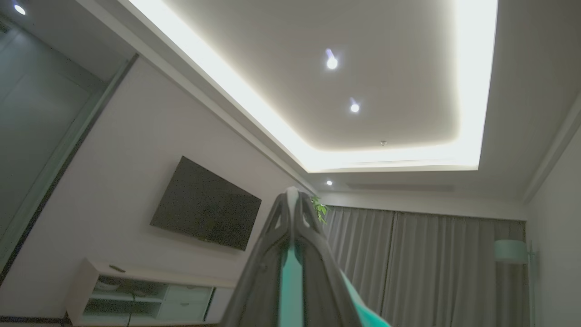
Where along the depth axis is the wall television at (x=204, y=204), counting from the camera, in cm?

234.1 cm.

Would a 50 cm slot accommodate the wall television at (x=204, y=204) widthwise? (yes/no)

No

